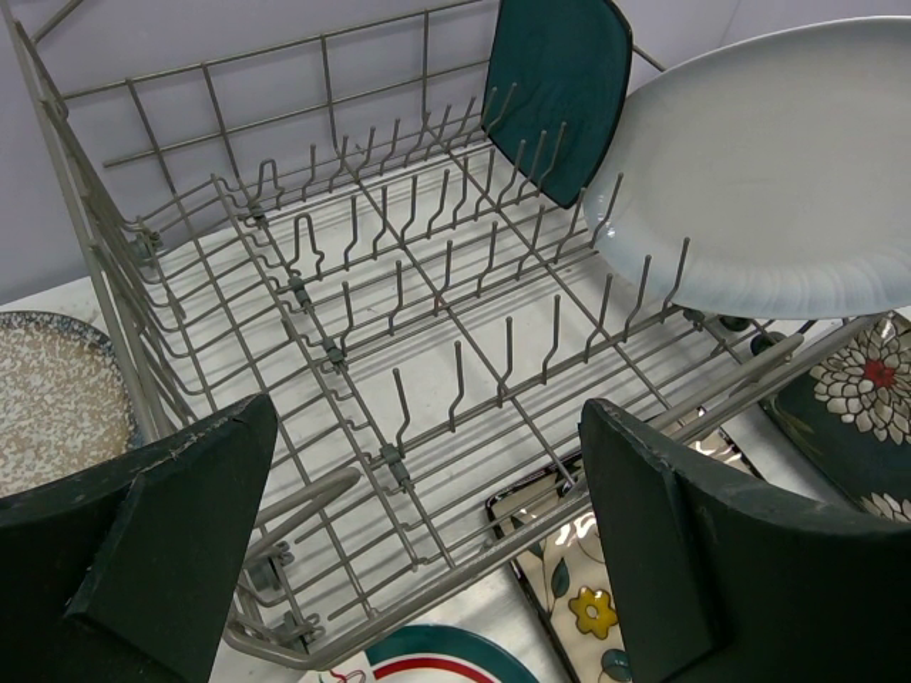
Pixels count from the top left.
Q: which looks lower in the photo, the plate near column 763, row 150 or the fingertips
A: the fingertips
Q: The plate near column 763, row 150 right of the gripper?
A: yes
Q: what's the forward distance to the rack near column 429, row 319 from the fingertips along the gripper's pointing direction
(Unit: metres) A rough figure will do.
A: 0.27 m
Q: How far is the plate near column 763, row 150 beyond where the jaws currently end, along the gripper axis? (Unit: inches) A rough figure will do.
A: 11 in
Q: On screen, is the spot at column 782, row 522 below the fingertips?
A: yes
